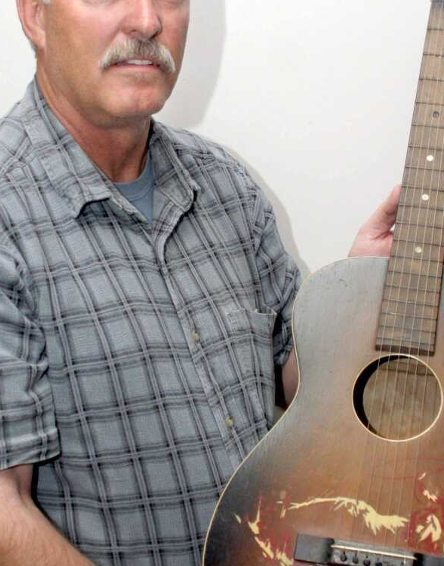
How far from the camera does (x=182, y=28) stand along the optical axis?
134 cm

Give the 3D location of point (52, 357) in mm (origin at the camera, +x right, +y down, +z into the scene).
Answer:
(-210, 92, 1201)

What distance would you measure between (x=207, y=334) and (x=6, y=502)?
36 cm

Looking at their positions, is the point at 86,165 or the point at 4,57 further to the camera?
the point at 4,57

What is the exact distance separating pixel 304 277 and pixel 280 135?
0.87 feet

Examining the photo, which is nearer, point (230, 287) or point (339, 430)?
point (339, 430)

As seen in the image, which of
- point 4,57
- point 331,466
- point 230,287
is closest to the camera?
point 331,466

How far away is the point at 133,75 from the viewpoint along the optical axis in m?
1.26

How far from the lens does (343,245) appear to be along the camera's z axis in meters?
1.80

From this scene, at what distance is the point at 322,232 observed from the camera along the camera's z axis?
5.93 ft

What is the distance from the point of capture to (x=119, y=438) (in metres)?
1.23

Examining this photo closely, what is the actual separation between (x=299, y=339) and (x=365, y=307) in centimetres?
9

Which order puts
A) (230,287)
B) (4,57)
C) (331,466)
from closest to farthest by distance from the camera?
(331,466) → (230,287) → (4,57)

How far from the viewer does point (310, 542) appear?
113 centimetres

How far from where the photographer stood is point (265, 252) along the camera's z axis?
59.6 inches

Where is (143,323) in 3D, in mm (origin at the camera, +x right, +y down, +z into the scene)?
(-101, 53, 1257)

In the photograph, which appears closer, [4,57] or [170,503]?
[170,503]

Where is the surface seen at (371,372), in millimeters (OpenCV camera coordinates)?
(192, 115, 1229)

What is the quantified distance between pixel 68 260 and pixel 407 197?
45 centimetres

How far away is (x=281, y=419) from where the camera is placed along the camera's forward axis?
1193 mm

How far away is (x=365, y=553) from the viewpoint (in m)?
1.12

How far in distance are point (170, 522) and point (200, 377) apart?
19cm

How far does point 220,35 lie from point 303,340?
2.49ft
